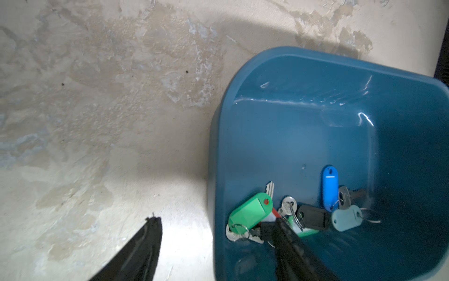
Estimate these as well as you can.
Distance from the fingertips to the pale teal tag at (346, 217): 178 mm.
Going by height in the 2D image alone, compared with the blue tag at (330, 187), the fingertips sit lower.
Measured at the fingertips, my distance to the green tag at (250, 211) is 65 mm.
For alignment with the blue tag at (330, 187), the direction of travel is right.
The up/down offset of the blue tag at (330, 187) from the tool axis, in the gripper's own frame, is 41 mm down.
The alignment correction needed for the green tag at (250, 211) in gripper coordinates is 31 mm to the right and 39 mm down.
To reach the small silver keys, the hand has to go right.
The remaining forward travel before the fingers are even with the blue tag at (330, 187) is 72 mm.
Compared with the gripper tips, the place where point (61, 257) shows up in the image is lower.
